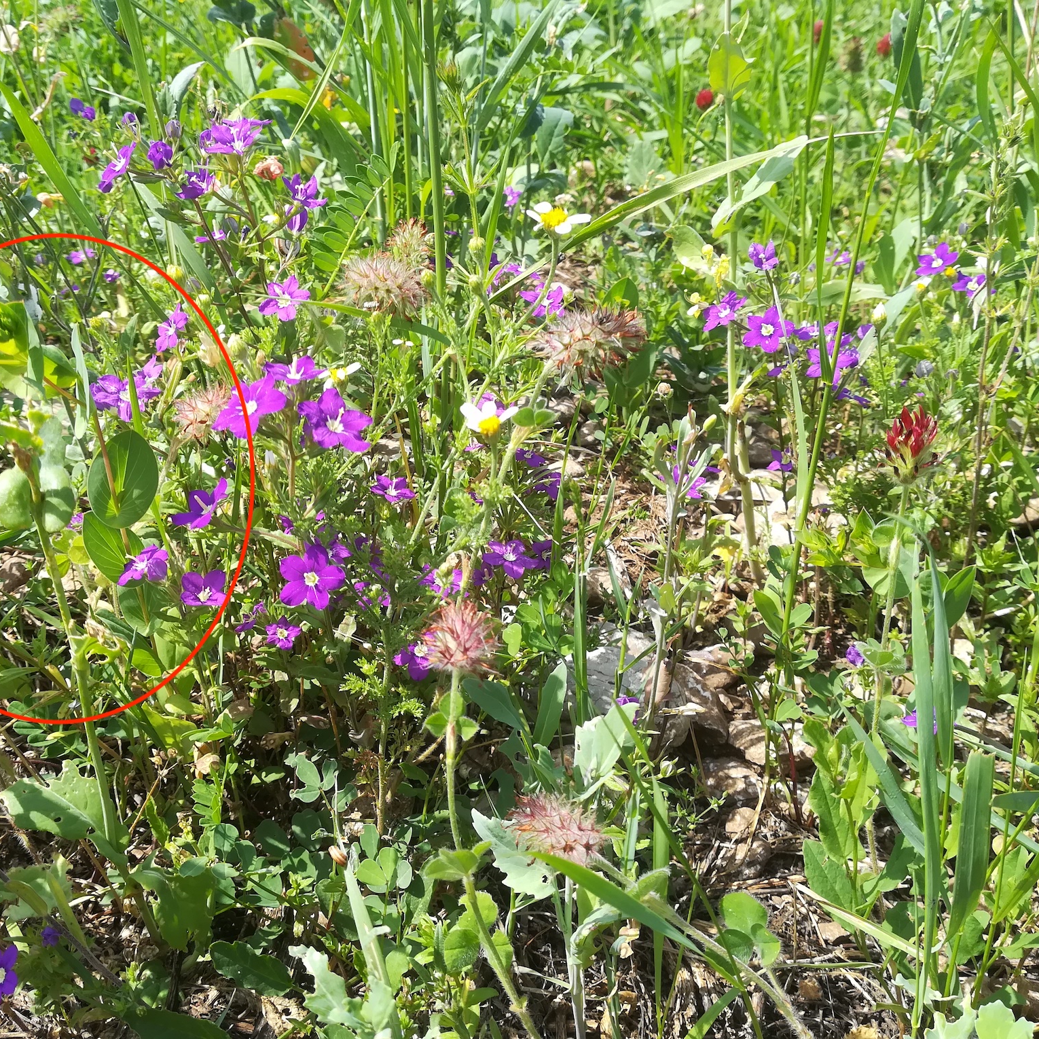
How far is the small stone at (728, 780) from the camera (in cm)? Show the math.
Opposite edges: (702, 780), (760, 780)
Actual span: about 2.0 cm
Apparent span = 760 - 702 = 58 px
Focal length: about 1090 px
Distance = focal length * actual span / apparent span = 1090 * 2.0 / 58 = 37.6 cm
